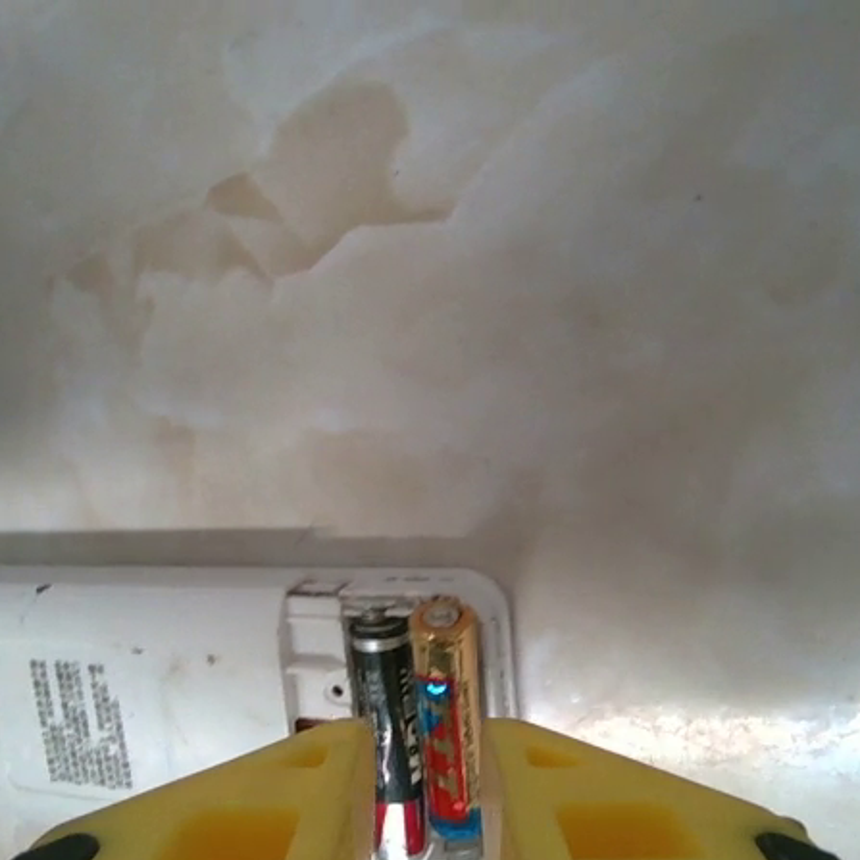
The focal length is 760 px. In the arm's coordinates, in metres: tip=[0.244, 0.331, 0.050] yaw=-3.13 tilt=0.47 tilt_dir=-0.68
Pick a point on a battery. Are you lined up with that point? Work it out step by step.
Battery: at (378, 635)
Spot straight below the gripper: (506, 648)
Error right in the image ≈ -0.020 m
Error up in the image ≈ 0.002 m
Image right, in the arm's axes = (cos(yaw), sin(yaw)) = (cos(-3.13), sin(-3.13)) = (-1.000, -0.012)
Image up, in the arm's axes = (-sin(yaw), cos(yaw)) = (0.012, -1.000)
Move = error right × image right + error up × image up = -0.020 × (-1.000, -0.012) + 0.002 × (0.012, -1.000) = (0.020, -0.002) m
Target = tip + move = (0.244, 0.331) + (0.020, -0.002) = (0.264, 0.329) m
Length of the move = √(0.020² + (-0.002)²) = 0.02010 m
Lined up (within 0.02 m)? 0.02010 ≥ 0.02, so no
